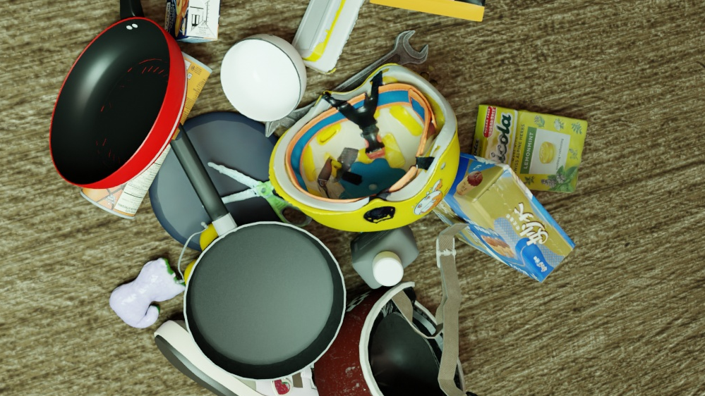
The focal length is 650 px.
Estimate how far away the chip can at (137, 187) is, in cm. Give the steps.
Edges: (207, 66), (101, 209)
True size parallel to the image plane: about 22.7 cm
Size in pixels = sqrt((207 - 101)^2 + (209 - 66)^2) = 178 px
Distance from the camera = focal length * true size / size in pixels = 650 * 22.7 / 178 = 82.9 cm
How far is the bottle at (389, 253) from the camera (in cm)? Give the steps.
Edges: (351, 263), (419, 251)
True size parallel to the image plane: about 9.1 cm
Size in pixels = sqrt((419 - 351)^2 + (263 - 251)^2) = 69 px
Distance from the camera = focal length * true size / size in pixels = 650 * 9.1 / 69 = 85.7 cm
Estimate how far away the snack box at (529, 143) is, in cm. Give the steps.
Edges: (473, 140), (581, 158)
True size parallel to the image plane: about 16.6 cm
Size in pixels = sqrt((581 - 473)^2 + (158 - 140)^2) = 109 px
Distance from the camera = focal length * true size / size in pixels = 650 * 16.6 / 109 = 99.0 cm
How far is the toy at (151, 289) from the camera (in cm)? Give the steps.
Edges: (120, 318), (175, 272)
True size parallel to the image plane: about 9.7 cm
Size in pixels = sqrt((175 - 120)^2 + (318 - 272)^2) = 72 px
Distance from the camera = focal length * true size / size in pixels = 650 * 9.7 / 72 = 87.6 cm
